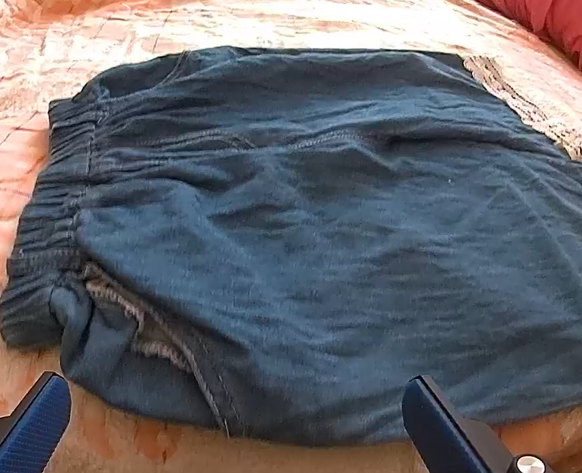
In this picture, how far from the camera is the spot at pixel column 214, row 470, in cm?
approx. 14.3 centimetres
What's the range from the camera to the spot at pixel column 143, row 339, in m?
approx. 0.142 metres
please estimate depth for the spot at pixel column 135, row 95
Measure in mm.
approx. 267 millimetres
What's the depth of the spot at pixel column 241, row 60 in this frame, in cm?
approx. 29.0 centimetres
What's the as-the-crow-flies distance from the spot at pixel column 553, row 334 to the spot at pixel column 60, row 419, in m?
approx. 0.230 metres
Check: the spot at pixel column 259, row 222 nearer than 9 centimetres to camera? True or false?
false
